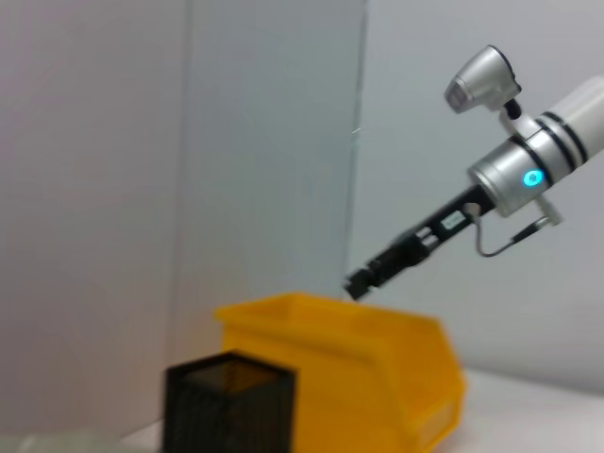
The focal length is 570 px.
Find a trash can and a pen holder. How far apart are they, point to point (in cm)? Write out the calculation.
Trash can: at (359, 369), depth ≈ 48.6 cm
Pen holder: at (227, 407), depth ≈ 38.5 cm
Offset across the image ≈ 9.8 cm
Depth offset = 48.6 − 38.5 = 10.1 cm
Distance = √(offset across the image² + depth offset²) = √(9.8² + 10.1²) = 14.1 cm
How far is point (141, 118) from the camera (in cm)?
54.1
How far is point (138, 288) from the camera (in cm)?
56.0
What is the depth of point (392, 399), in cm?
46.8
